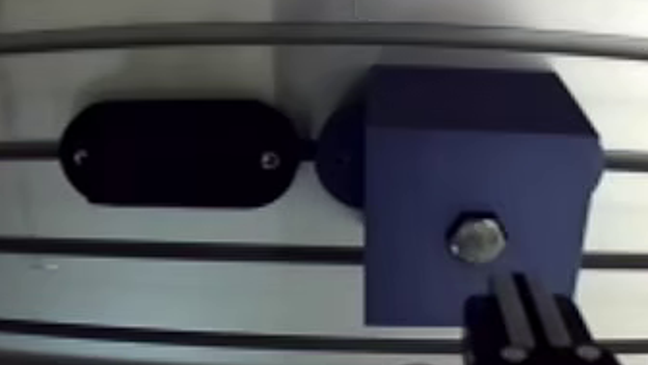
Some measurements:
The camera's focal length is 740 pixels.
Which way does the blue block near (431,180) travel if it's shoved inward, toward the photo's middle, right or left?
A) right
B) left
B
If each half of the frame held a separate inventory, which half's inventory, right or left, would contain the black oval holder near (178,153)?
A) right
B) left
B
